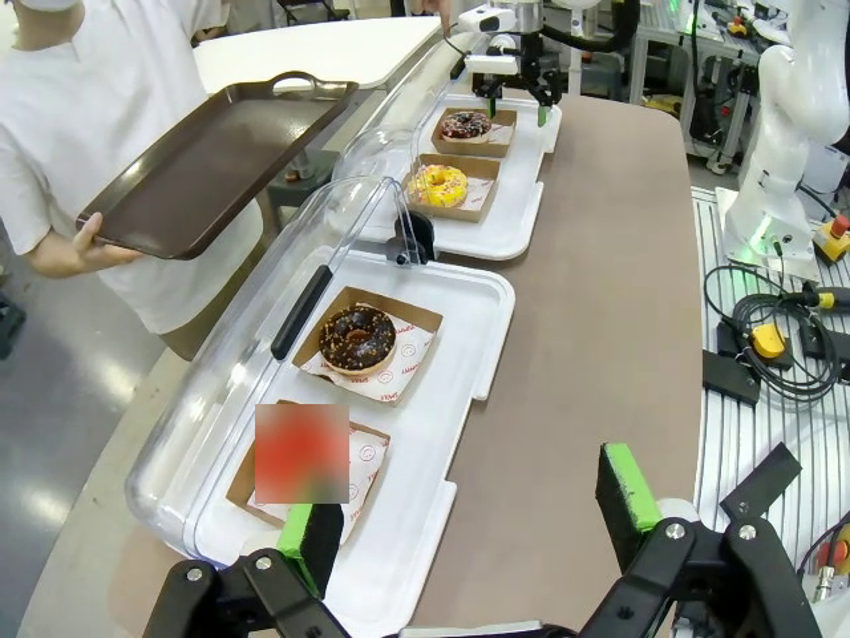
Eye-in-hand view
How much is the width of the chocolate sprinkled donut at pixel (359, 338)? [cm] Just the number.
9.3
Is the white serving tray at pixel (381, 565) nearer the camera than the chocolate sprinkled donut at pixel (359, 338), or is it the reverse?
white serving tray
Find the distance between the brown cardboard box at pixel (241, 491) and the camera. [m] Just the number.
0.470
